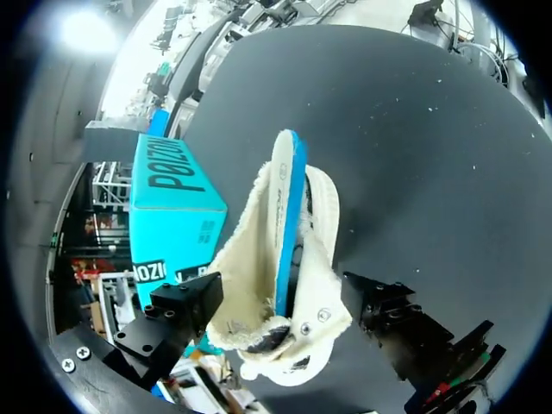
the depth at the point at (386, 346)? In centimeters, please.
approx. 4.6 cm
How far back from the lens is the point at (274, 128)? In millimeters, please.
approx. 229 mm
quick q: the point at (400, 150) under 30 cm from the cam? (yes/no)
yes
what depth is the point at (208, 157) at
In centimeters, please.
approx. 35.6 cm
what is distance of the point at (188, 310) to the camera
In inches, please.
approx. 2.5 in
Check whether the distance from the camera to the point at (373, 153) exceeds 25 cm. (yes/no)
no
